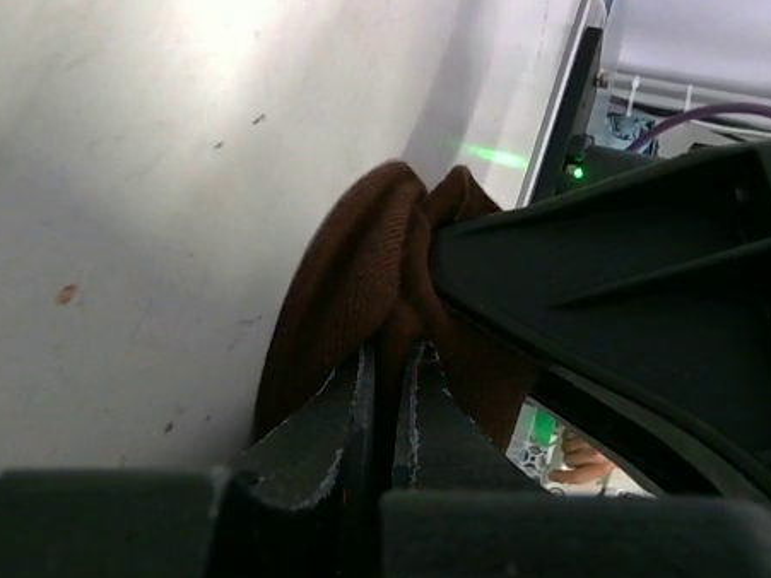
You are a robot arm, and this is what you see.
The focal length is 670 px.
how far away is the dark brown fabric sock from the camera in this shot
Roughly 5 in from the viewpoint.
